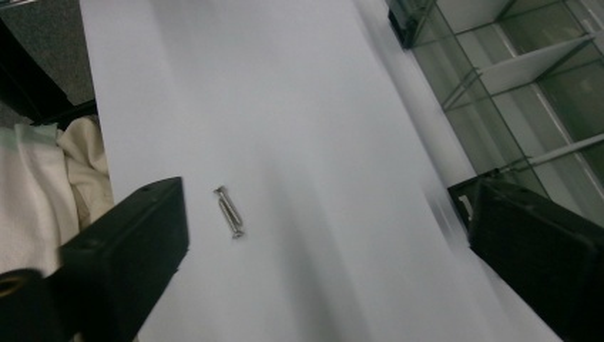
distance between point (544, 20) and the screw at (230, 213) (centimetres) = 21.0
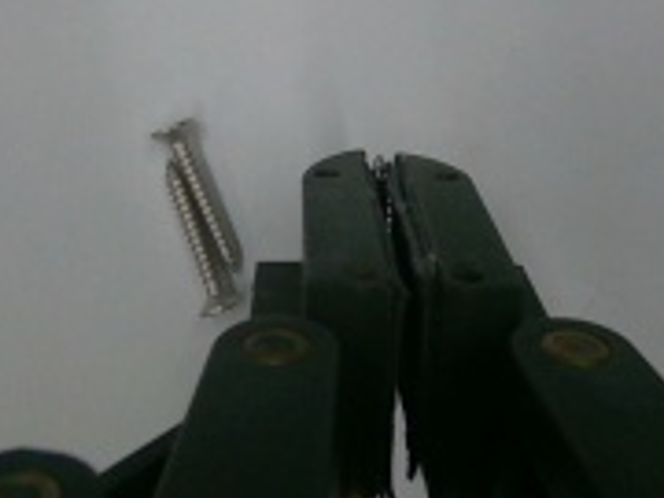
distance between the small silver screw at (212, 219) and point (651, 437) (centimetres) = 7.8
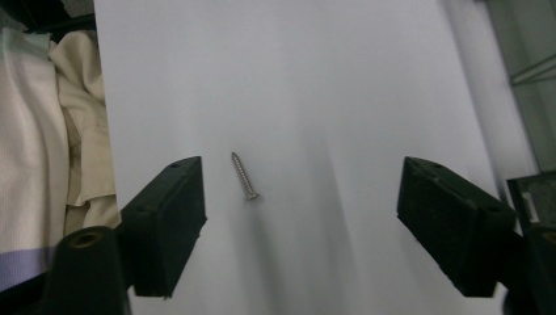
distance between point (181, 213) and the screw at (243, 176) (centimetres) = 6.1
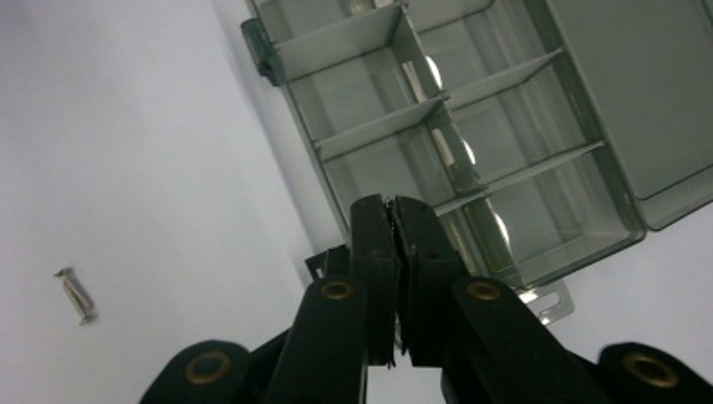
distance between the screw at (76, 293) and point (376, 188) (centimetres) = 16.5
